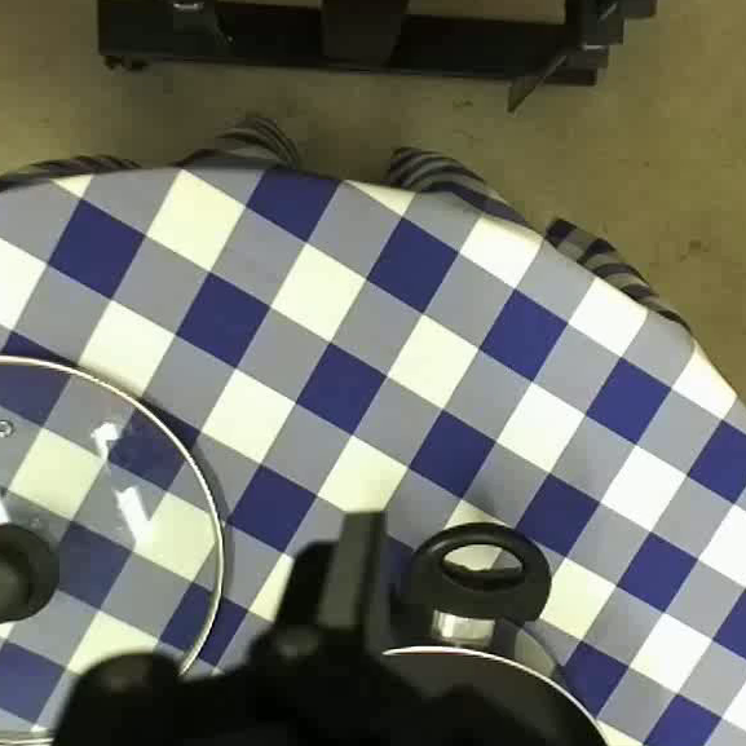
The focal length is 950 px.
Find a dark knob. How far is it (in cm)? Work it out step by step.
Position in the image: (5, 569)
Endpoints: (3, 525), (3, 622)
Size in the image = 622 − 525 = 97 px
True size ≈ 5.4 cm
Depth = focal length × true size / size in the image = 950 × 5.4 / 97 = 52.9 cm
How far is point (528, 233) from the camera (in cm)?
57.0
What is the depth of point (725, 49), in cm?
131.4
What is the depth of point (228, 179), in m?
0.541
